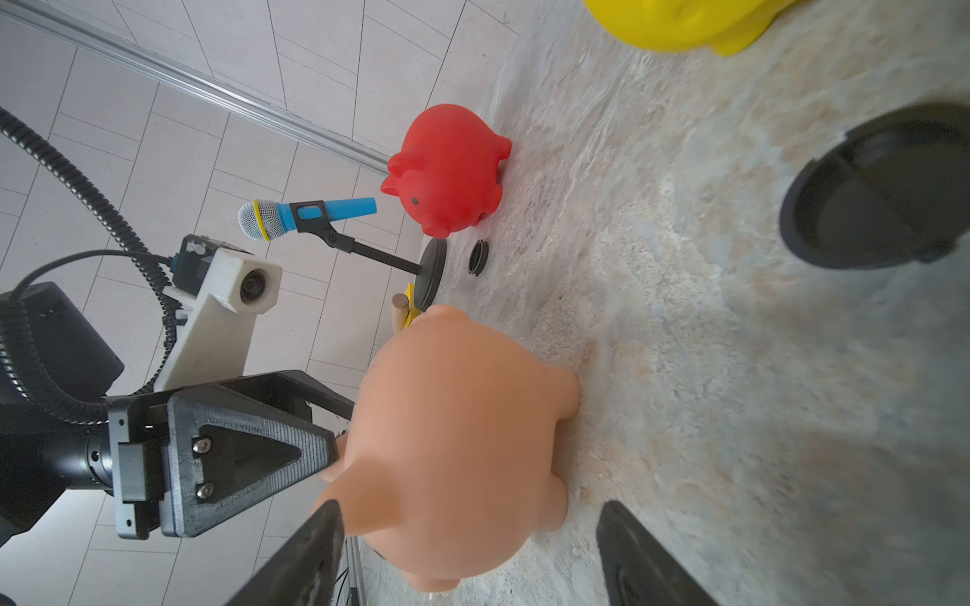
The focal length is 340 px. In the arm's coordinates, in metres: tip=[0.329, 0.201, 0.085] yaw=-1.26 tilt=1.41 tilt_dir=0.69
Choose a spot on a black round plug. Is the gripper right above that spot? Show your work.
Black round plug: pixel (479, 256)
Spot straight below the gripper: (663, 540)
Offset right in the image ≈ -0.115 m
Offset up in the image ≈ 0.256 m
Image right, in the arm's axes = (cos(yaw), sin(yaw)) = (cos(-1.26), sin(-1.26)) = (0.306, -0.952)
Image up, in the arm's axes = (-sin(yaw), cos(yaw)) = (0.952, 0.306)
Move = offset right × image right + offset up × image up = -0.115 × (0.306, -0.952) + 0.256 × (0.952, 0.306) = (0.209, 0.188) m
New position = tip + move = (0.329, 0.201) + (0.209, 0.188) = (0.538, 0.389) m
Length of the move = √(0.209² + 0.188²) = 0.281 m
Lined up (within 0.02 m)? 0.281 ≥ 0.02, so no
